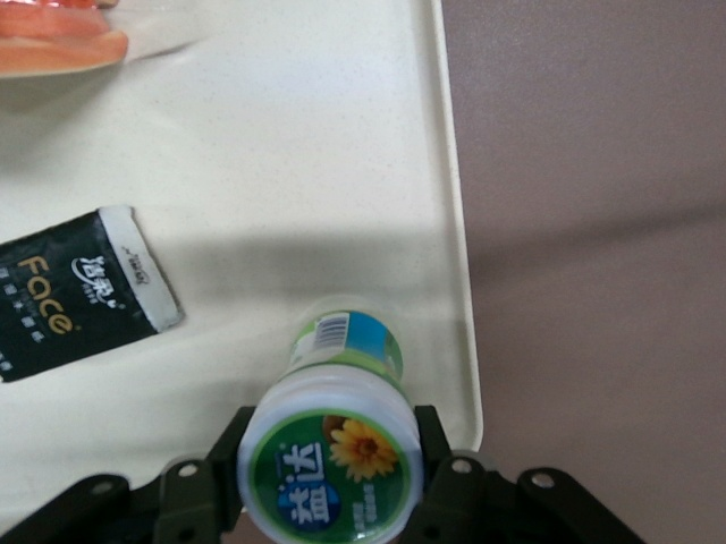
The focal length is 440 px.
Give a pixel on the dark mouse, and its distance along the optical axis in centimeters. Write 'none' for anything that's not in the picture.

none

Which is closer to the camera if you compare the green gum and pixel (207, 164)? Use a full sentence. Write 'none' for anything that's not in the picture.

Comparing how far the green gum and pixel (207, 164) are from the camera, the nearer is the green gum.

depth of pixel (110, 211)
No need to be exact. Use a full sentence.

The camera sees pixel (110, 211) at a depth of 17 cm.

